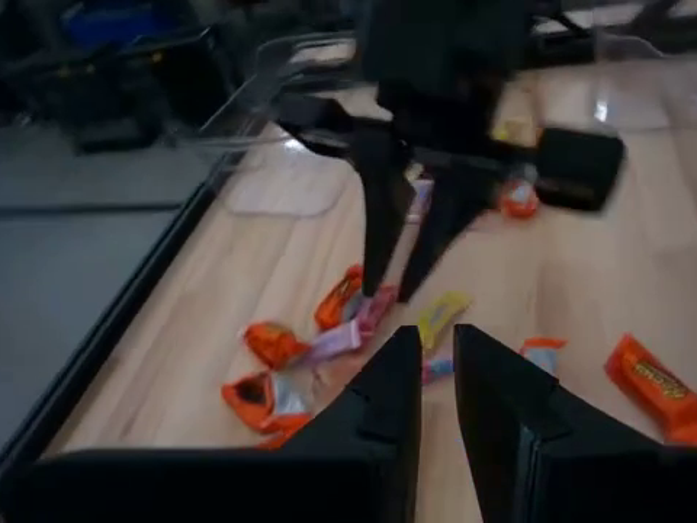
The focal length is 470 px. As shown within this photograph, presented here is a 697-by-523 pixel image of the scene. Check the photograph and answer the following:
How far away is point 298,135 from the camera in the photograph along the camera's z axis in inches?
11.11

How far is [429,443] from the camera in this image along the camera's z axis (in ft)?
1.031

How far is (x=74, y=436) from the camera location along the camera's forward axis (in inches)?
15.80

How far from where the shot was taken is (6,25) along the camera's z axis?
305.8 cm

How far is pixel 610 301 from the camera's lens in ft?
1.149

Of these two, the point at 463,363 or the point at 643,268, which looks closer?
the point at 463,363

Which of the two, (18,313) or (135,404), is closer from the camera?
(135,404)

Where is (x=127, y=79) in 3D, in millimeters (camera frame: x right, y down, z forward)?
(-1138, -942, 2524)

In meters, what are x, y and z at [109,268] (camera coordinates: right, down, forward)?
(-0.978, 0.028, 2.015)

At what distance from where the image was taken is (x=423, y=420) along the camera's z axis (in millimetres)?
327

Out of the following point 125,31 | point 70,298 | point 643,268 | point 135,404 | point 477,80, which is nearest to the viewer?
point 477,80

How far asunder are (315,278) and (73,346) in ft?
5.255

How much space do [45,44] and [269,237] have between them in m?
3.256

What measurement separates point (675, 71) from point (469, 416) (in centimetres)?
65.0

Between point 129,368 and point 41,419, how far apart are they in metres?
0.073

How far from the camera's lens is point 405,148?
10.08 inches

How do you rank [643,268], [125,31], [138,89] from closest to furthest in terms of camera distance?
[643,268] → [138,89] → [125,31]

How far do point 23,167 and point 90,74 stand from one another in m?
0.857

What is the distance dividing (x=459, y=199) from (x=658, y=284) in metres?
0.228

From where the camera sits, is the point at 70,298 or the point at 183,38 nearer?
the point at 70,298

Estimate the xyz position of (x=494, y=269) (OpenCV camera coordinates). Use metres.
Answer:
(0.129, 0.007, 0.404)

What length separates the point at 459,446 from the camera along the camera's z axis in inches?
12.08

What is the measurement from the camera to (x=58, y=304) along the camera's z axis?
6.322 ft
